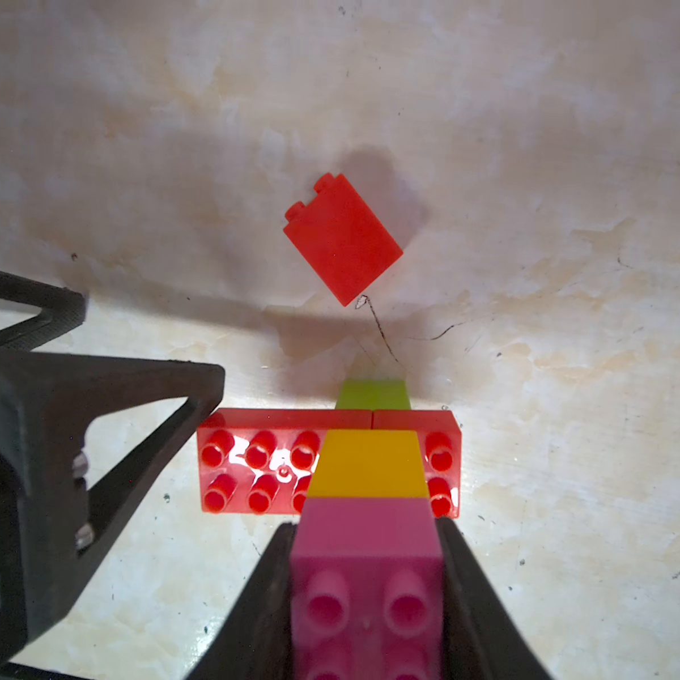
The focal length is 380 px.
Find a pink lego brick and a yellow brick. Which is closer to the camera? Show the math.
Pink lego brick: pixel (368, 548), depth ≈ 7.9 cm
Yellow brick: pixel (368, 461), depth ≈ 11.2 cm
Compare the depths: 7.9 < 11.2
Answer: pink lego brick
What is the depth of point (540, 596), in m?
0.205
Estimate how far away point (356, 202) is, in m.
0.150
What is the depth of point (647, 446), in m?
0.191
